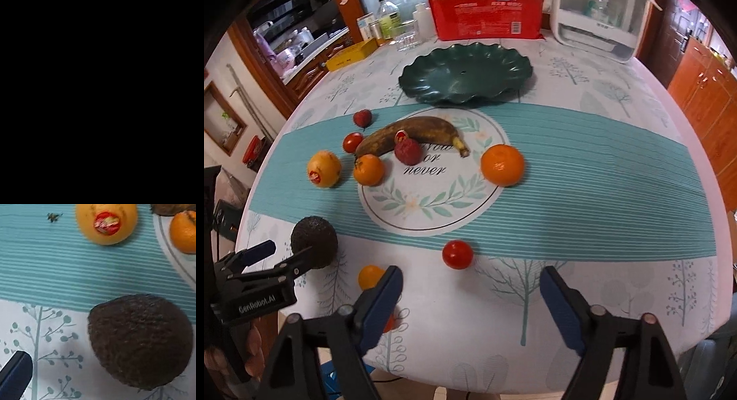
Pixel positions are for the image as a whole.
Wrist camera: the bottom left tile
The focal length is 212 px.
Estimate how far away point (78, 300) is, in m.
0.176
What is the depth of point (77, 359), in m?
0.160
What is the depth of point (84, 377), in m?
0.155
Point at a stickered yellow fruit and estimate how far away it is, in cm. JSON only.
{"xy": [105, 214], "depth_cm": 14.9}
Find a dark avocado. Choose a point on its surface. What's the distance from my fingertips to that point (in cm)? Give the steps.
Where the fingertips would meet: at (116, 349), depth ≈ 13.1 cm
Dark avocado: at (140, 340), depth ≈ 11.4 cm
Ahead = object depth - fingertip depth = 11.4 - 13.1 = -1.7 cm
Right of the fingertips ≈ 1.3 cm
Down from the fingertips ≈ -0.9 cm
Total distance = √(ahead² + right² + down²) = √((-1.7)² + 1.3² + (-0.9)²) = 2.3 cm
